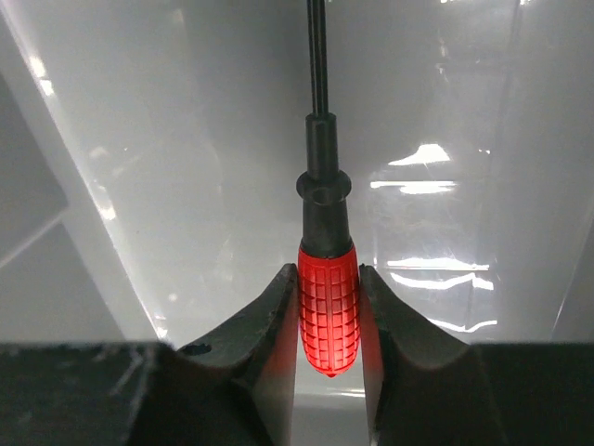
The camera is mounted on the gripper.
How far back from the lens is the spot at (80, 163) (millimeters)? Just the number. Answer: 204
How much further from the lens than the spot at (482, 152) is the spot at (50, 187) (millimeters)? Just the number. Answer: 36
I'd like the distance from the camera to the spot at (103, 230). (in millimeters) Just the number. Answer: 225
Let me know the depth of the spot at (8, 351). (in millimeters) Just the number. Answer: 36
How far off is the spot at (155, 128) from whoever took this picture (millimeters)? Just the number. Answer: 186
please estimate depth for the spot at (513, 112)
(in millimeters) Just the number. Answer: 151
